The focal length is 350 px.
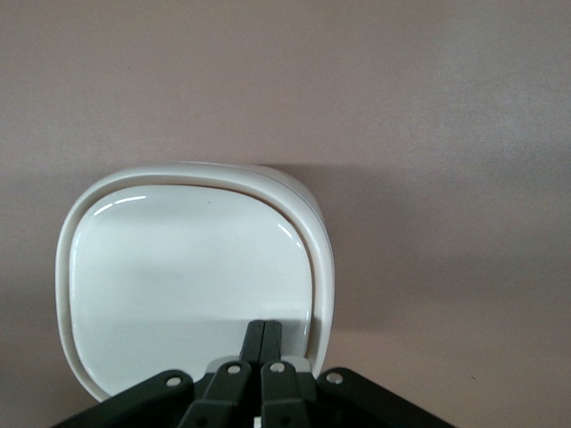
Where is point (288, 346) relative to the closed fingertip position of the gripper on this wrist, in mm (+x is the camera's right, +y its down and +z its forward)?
(9, 7, 1)

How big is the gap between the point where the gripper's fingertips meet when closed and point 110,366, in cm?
8.1

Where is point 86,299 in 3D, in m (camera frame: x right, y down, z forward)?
(-0.095, 0.040, 0.159)

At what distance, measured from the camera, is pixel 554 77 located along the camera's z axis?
0.806ft

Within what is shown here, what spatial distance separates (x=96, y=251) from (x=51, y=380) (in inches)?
10.73

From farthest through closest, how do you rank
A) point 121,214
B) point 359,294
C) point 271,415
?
point 359,294
point 121,214
point 271,415

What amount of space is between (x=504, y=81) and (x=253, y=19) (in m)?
0.191

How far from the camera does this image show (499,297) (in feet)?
0.912

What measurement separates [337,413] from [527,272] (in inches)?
9.81

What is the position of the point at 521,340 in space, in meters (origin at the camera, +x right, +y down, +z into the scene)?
(0.192, 0.104, 0.282)

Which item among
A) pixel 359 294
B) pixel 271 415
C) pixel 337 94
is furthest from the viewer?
pixel 359 294

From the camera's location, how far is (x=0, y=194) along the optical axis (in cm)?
30.2

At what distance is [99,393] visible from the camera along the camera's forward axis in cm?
16.8

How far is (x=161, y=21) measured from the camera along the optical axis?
0.264 m

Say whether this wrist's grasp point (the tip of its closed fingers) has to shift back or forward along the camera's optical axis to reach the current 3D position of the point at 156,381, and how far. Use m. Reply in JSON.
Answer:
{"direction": "back", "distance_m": 0.054}

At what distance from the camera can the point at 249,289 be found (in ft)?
0.502

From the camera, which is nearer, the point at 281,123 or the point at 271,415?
the point at 271,415

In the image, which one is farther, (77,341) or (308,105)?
(308,105)

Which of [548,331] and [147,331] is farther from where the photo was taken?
[548,331]

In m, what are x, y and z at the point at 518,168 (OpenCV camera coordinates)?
(0.174, -0.035, 0.259)

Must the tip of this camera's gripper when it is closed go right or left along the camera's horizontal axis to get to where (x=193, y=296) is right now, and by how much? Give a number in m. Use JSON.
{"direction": "left", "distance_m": 0.034}

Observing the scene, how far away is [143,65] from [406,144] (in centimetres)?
21.6

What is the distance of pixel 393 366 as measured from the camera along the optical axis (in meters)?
0.297

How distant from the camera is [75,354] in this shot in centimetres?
16.6

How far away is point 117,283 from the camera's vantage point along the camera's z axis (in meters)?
0.157

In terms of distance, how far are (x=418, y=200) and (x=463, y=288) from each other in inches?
3.27

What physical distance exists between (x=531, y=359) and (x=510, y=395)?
3.7 centimetres
